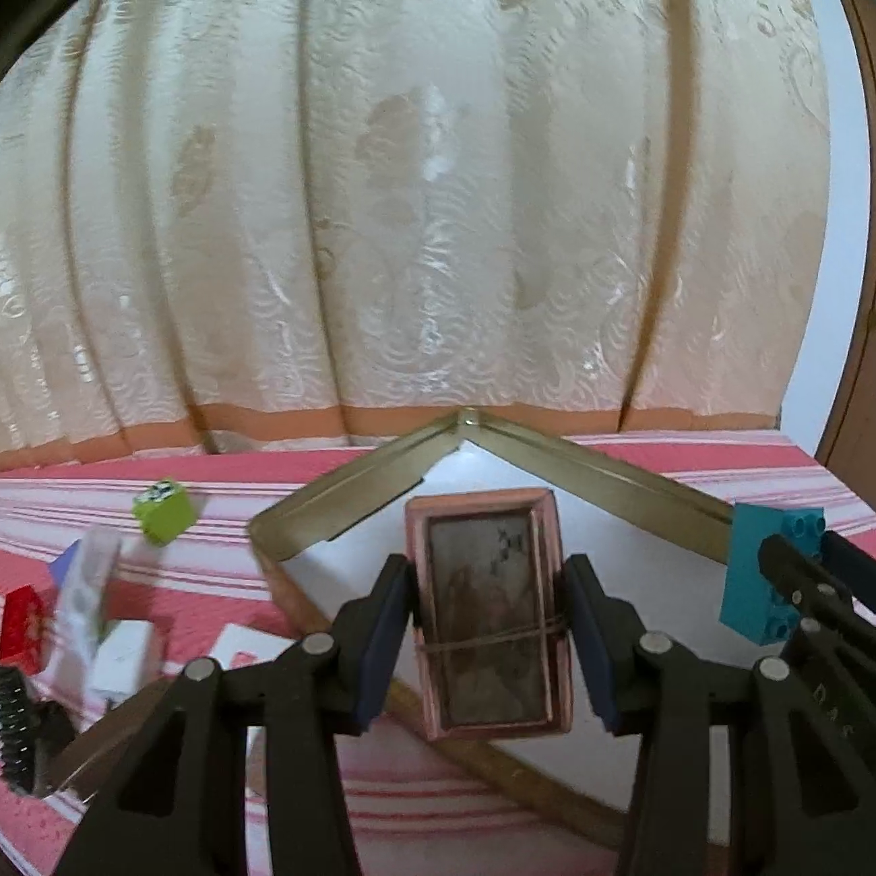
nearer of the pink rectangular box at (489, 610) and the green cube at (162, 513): The pink rectangular box.
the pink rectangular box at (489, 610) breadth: 3.6 centimetres.
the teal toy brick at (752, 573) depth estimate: 15.7 centimetres.
